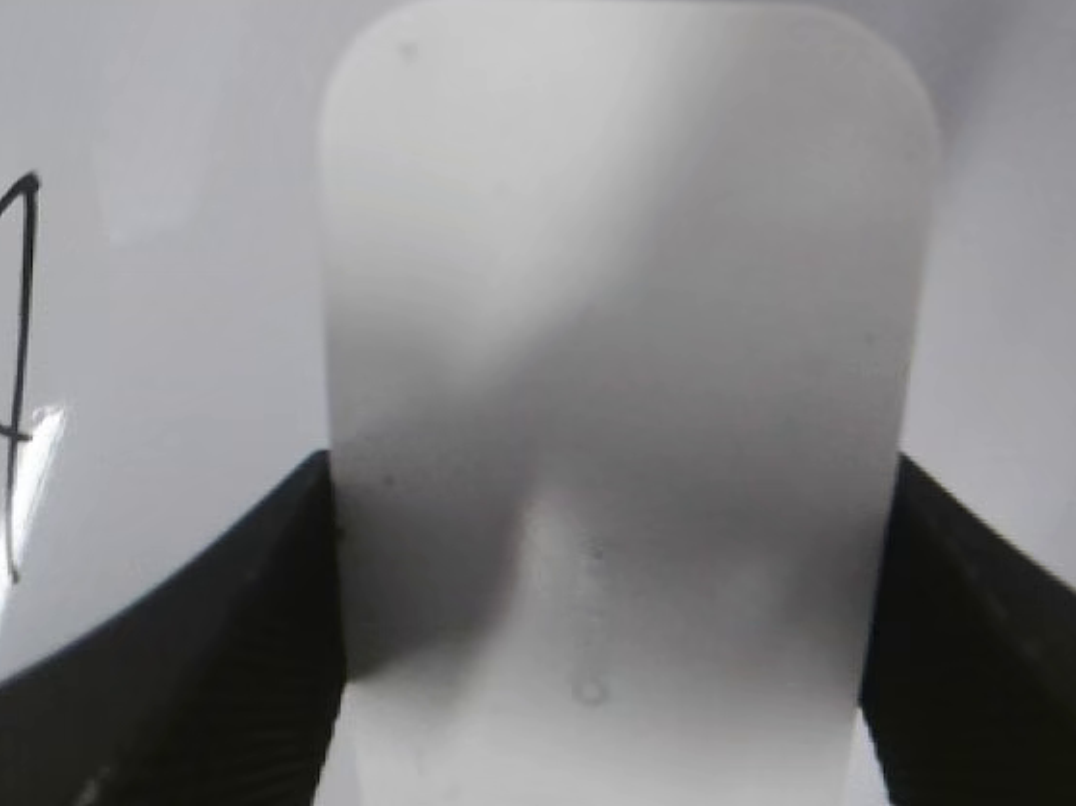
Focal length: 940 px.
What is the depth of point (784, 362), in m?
0.098
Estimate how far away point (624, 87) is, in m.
0.091
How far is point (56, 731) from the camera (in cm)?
6.4
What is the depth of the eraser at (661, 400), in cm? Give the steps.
Actual size ≈ 6.2 cm
Edge pixels: (330, 400), (903, 400)
Size in the image = 903 - 330 = 573 px
Distance from the camera = focal length · actual size / size in the image = 940 · 6.2 / 573 = 10.2 cm
